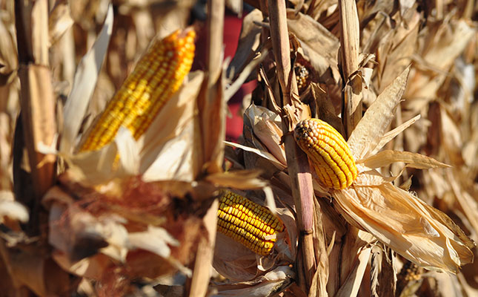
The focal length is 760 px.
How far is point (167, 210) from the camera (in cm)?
72.9
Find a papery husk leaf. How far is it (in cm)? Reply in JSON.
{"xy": [84, 85], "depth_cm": 75.8}
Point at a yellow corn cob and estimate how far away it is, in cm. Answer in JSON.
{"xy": [145, 90], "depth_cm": 75.1}
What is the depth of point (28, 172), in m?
0.726
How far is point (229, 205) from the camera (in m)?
0.933
